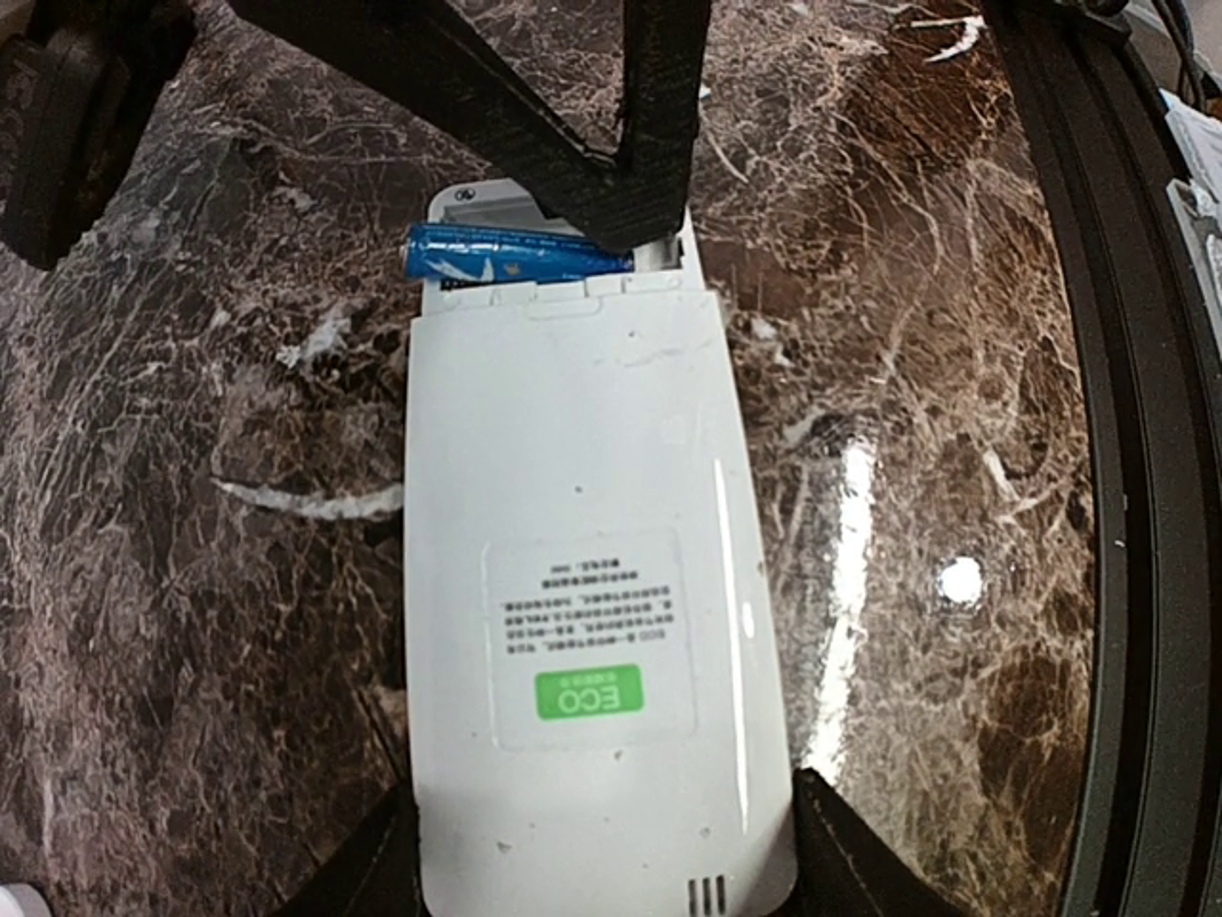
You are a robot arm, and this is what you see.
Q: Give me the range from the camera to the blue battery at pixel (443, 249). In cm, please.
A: Approx. 11.1 cm.
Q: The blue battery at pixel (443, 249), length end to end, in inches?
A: Approx. 1.6 in.
